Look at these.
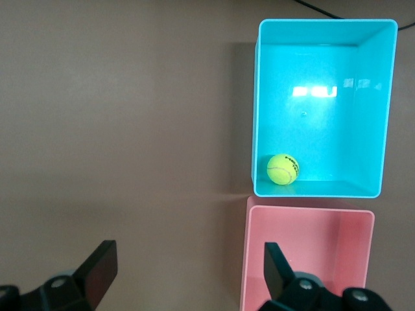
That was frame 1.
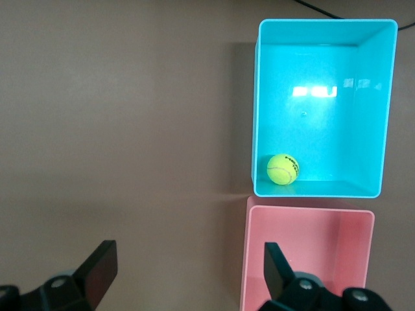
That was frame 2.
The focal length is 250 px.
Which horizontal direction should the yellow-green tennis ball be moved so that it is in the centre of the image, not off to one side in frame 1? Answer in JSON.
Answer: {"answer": "left"}
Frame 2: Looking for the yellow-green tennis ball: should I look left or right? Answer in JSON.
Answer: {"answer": "right"}
